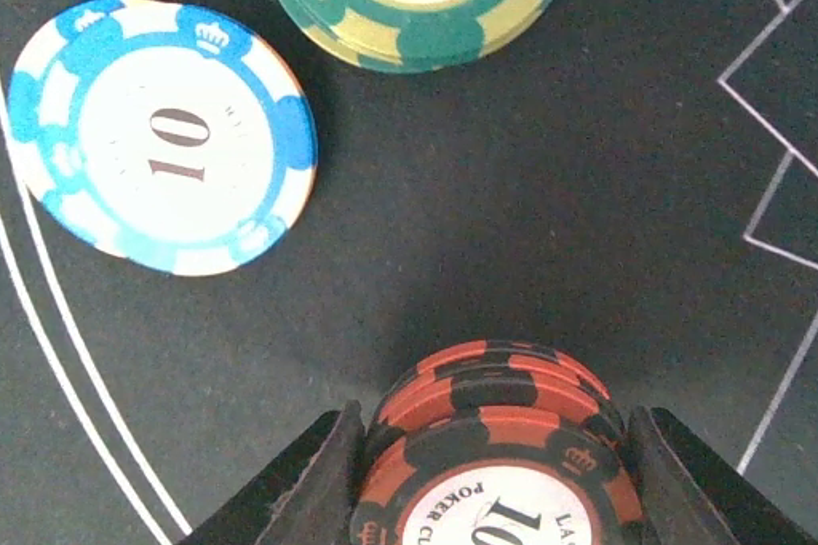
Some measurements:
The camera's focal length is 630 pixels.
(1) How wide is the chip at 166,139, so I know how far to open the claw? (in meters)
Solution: About 0.045 meters
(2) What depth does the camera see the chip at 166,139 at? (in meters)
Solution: About 0.090 meters
